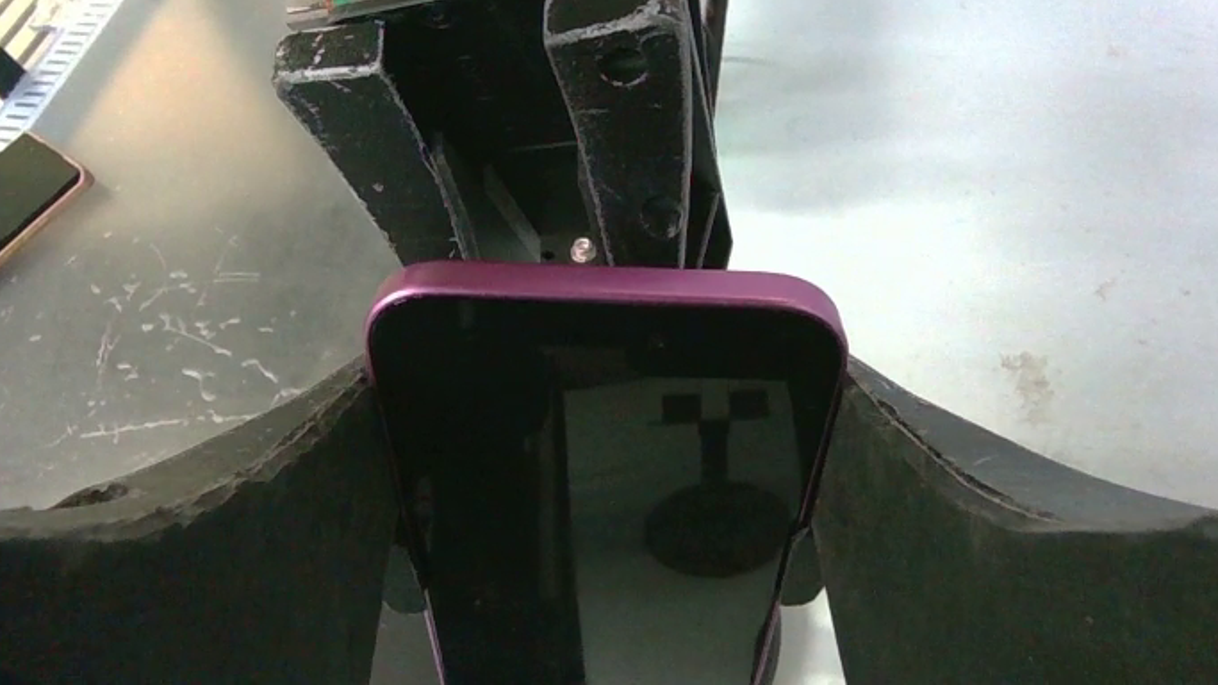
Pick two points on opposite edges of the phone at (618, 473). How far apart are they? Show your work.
Real size ≈ 6.5 cm
Edge pixels: (396, 473), (819, 473)
Apparent size = 819 - 396 = 423 px
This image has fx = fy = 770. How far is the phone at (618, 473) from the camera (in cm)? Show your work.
Distance = focal length * real size / apparent size = 770 * 6.5 / 423 = 11.8 cm
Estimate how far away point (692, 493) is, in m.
0.118
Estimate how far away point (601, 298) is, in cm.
10.2
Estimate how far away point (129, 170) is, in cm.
50.5
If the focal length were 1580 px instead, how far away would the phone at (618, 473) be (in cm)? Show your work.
Distance = focal length * real size / apparent size = 1580 * 6.5 / 423 = 24.3 cm
